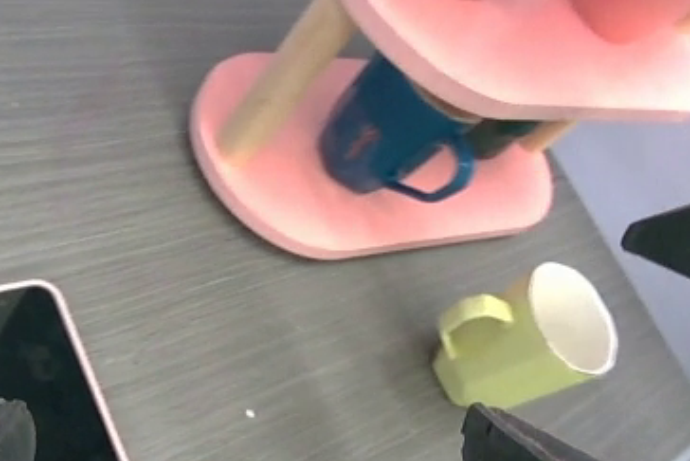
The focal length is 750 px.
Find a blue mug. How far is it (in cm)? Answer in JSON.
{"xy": [391, 137], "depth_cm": 50.5}
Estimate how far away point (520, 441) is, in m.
0.117
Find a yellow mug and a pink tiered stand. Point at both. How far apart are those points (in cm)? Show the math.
Yellow mug: pixel (527, 340), depth ≈ 48.6 cm
Pink tiered stand: pixel (319, 222), depth ≈ 54.0 cm
Gap in the image plane ≈ 15.7 cm
Depth gap = 54.0 - 48.6 = 5.4 cm
Distance = sqrt(gap in the image plane^2 + depth gap^2) = sqrt(15.7^2 + 5.4^2) = 16.6 cm
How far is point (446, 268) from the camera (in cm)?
63.8
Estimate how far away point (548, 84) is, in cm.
44.5
